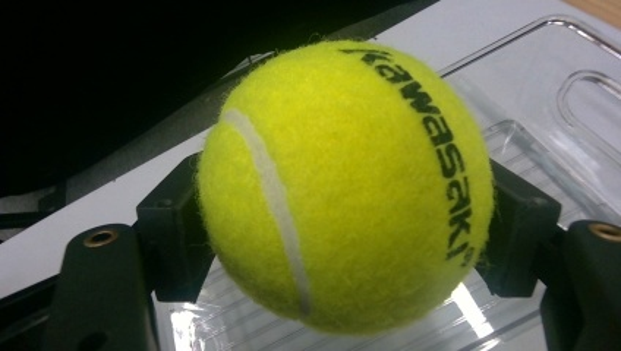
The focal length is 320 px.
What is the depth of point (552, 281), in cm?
6.6
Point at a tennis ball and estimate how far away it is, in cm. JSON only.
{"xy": [343, 176], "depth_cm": 4.3}
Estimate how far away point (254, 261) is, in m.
0.051
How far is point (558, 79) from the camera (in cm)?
16.0
